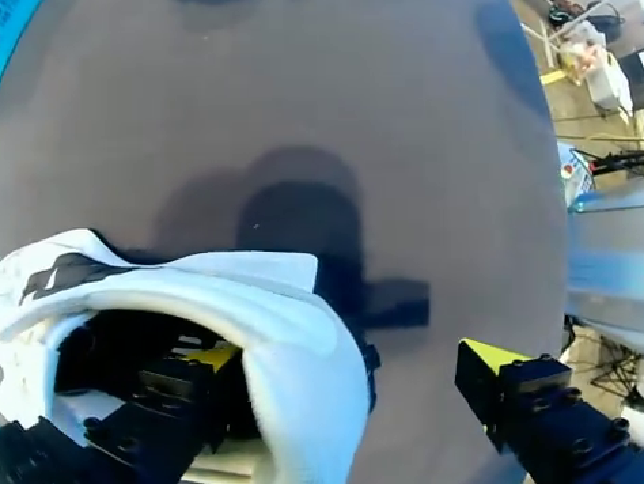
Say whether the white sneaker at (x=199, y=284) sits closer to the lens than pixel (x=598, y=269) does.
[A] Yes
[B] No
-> A
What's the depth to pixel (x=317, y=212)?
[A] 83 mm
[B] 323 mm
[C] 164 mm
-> C
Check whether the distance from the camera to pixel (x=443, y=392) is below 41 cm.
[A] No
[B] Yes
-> B
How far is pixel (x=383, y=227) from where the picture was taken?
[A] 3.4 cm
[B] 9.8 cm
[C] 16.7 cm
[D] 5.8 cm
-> C
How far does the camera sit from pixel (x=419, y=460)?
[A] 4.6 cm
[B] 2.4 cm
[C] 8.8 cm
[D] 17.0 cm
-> D
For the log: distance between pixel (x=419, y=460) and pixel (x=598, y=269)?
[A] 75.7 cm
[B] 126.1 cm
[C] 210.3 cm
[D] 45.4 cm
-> D
